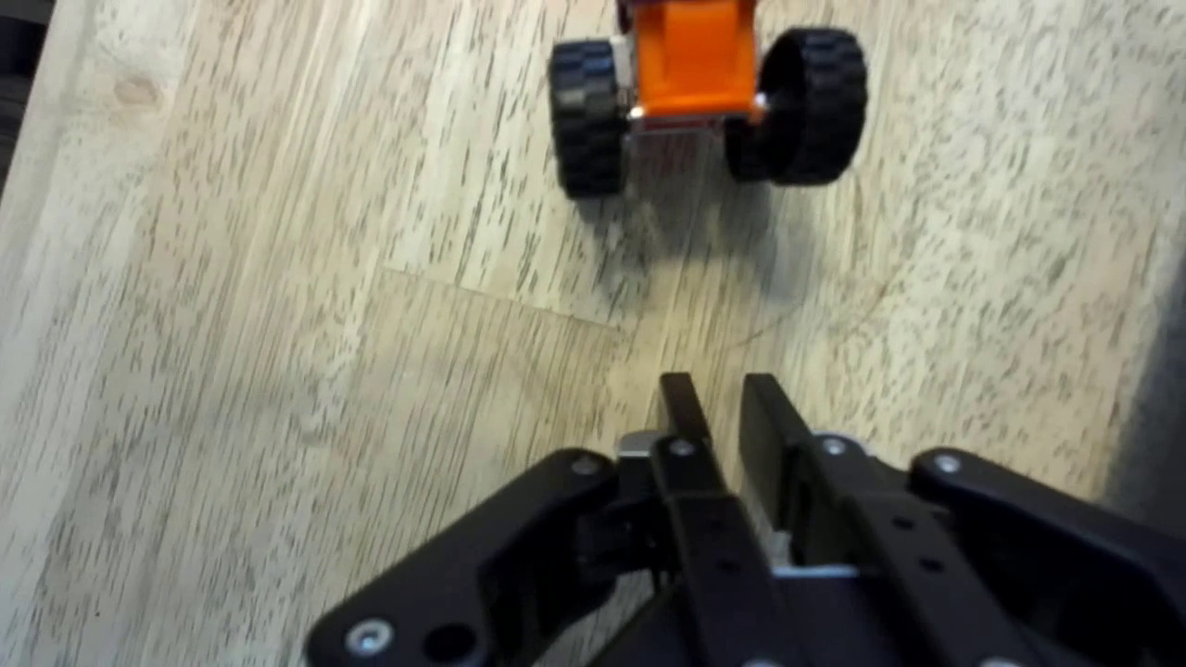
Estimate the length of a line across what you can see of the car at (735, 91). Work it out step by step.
True size ≈ 5.6 cm
Opposite edges: (549, 102), (866, 84)
Apparent size = √((866 − 549)² + (102 − 84)²) = 318 px
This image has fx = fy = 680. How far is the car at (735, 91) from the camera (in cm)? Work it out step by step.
Depth = focal length × true size / apparent size = 680 × 5.6 / 318 = 12.0 cm
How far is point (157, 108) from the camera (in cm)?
17.6
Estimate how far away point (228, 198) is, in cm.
17.6
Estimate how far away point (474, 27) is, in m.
0.175
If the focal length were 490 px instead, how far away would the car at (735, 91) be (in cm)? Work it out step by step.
Depth = focal length × true size / apparent size = 490 × 5.6 / 318 = 8.6 cm
